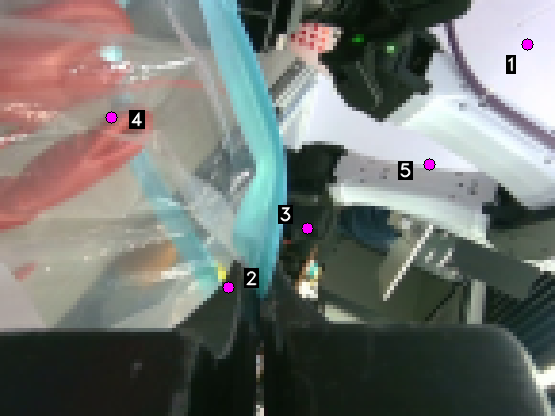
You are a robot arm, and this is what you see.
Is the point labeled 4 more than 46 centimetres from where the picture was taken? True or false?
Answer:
false
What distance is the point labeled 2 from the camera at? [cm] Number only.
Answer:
10.3
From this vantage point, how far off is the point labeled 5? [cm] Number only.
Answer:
83.3
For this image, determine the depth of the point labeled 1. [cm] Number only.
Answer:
62.9
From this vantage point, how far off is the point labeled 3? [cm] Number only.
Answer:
58.0
